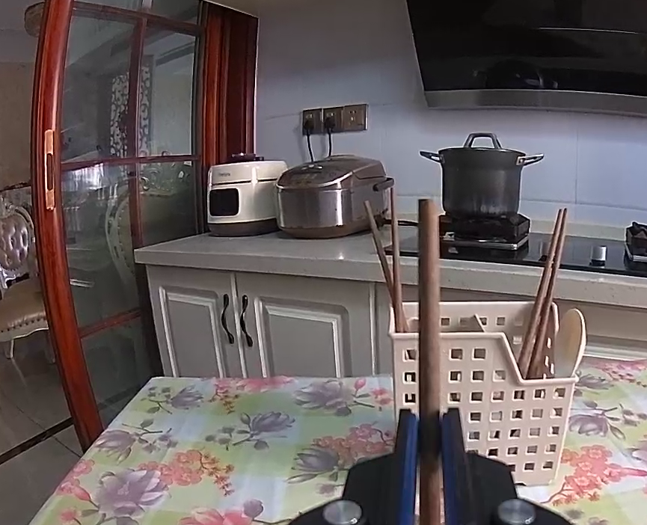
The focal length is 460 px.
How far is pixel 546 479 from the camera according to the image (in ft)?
1.086

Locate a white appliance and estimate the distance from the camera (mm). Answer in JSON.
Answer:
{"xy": [244, 197], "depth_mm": 1355}

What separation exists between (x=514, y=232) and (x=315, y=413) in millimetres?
661

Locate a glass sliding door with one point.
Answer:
[124,155]

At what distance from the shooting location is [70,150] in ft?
4.074

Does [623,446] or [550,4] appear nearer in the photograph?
[623,446]

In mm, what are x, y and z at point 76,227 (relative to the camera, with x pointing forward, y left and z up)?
(1297, 782, 124)

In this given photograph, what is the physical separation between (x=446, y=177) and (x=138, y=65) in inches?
44.03

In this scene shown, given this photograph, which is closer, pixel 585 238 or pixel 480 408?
pixel 480 408

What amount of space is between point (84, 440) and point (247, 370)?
2.177ft

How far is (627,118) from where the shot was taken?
1.050 meters

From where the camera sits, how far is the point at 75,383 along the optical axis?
1240 millimetres

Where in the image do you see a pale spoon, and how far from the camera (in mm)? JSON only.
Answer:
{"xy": [571, 335], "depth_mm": 311}

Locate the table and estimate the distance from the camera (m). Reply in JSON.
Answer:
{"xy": [206, 470], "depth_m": 0.407}

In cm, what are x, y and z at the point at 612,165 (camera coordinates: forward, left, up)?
(110.1, -79.7, 29.8)

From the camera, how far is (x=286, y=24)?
1604 mm

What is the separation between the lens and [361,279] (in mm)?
915

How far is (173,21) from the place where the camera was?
1.490 meters

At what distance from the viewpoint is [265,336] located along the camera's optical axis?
3.658ft

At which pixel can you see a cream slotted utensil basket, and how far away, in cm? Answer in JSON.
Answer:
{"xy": [485, 395], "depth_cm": 32.1}

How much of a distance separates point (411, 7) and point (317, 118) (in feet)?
1.892

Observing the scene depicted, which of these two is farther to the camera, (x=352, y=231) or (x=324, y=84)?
(x=324, y=84)

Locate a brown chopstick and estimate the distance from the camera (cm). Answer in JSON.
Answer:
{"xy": [428, 342], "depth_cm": 12.6}
